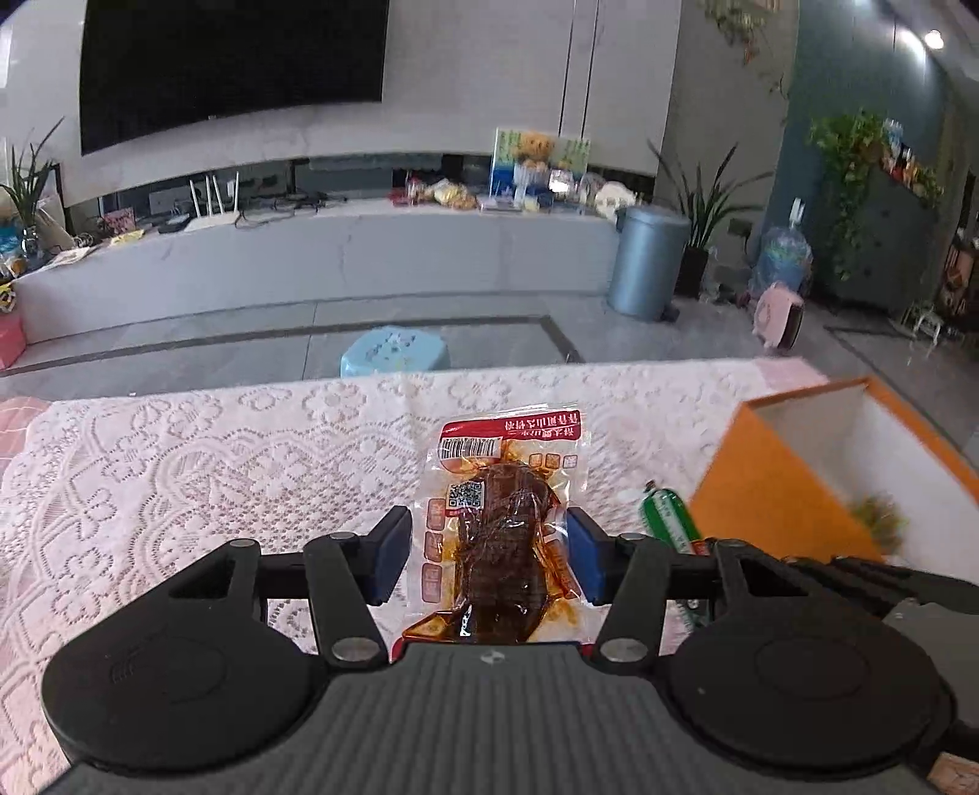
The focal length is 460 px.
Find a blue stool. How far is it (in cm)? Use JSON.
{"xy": [395, 355], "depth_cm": 96.6}
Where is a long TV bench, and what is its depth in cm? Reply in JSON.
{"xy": [319, 257], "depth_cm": 141.0}
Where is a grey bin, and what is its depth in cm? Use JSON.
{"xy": [649, 269], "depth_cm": 151.9}
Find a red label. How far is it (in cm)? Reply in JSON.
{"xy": [541, 426], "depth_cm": 18.6}
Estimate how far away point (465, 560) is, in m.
0.143
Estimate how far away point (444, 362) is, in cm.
100.3
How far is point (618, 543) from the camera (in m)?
0.103
